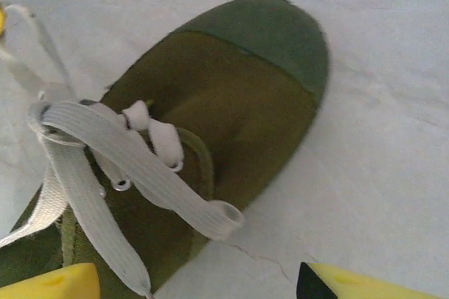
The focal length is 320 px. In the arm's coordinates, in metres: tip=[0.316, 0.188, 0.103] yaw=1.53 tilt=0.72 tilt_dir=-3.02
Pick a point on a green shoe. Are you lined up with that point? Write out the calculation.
Green shoe: at (236, 77)
Going straight down, the gripper lands at: (220, 261)
Offset right in the picture ≈ 0.013 m
Offset up in the picture ≈ 0.091 m
Picture right, in the arm's axes = (cos(yaw), sin(yaw)) = (cos(1.53), sin(1.53)) = (0.041, 0.999)
Picture up, in the arm's axes = (-sin(yaw), cos(yaw)) = (-0.999, 0.041)
Move = offset right × picture right + offset up × picture up = 0.013 × (0.041, 0.999) + 0.091 × (-0.999, 0.041) = (-0.090, 0.017) m
Goal = tip + move = (0.316, 0.188) + (-0.090, 0.017) = (0.226, 0.205) m
Distance to move = √((-0.090)² + 0.017²) = 0.092 m
Lined up (within 0.02 m)? 0.092 ≥ 0.02, so no
